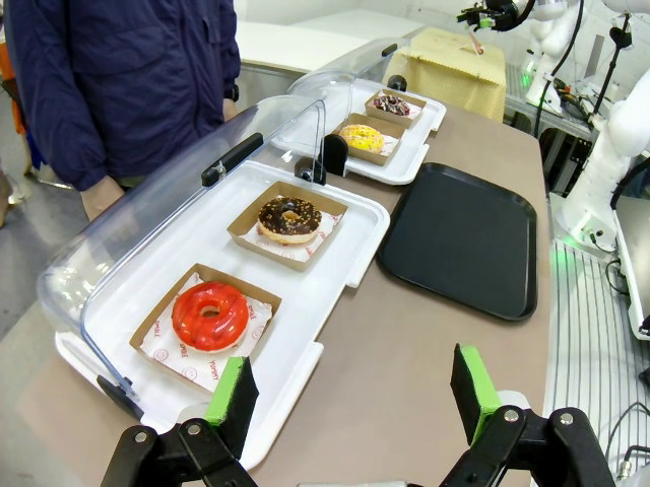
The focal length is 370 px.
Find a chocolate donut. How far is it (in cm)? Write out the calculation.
Pixel: (289, 220)
Edge pixels: (258, 220), (320, 220)
Span in pixels = 320 − 258 = 62 px
Real span ≈ 9.3 cm
Distance from the camera = focal length × real span ÷ span in pixels = 370 × 9.3 ÷ 62 = 55.5 cm
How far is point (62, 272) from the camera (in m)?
0.261
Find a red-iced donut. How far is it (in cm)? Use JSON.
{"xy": [204, 330], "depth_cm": 39.1}
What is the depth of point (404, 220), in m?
0.612
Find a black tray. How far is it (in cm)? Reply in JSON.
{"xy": [461, 237], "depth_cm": 59.9}
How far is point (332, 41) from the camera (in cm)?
119.0
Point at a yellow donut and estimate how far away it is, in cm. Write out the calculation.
Pixel: (362, 137)
Edge pixels: (341, 131), (383, 143)
Span in pixels = √((383 − 341)² + (143 − 131)²) = 44 px
Real span ≈ 9.5 cm
Distance from the camera = focal length × real span ÷ span in pixels = 370 × 9.5 ÷ 44 = 79.9 cm
